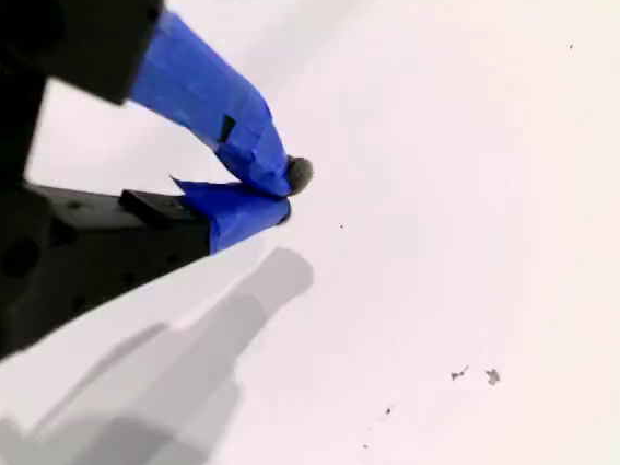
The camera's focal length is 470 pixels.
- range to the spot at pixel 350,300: 13 cm.
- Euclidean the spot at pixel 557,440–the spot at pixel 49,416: 12 cm.
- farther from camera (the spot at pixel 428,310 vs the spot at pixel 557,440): The spot at pixel 428,310.
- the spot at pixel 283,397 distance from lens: 12 cm.
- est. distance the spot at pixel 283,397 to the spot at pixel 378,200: 7 cm.
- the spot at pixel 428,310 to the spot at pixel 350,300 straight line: 2 cm.
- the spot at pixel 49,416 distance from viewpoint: 13 cm.
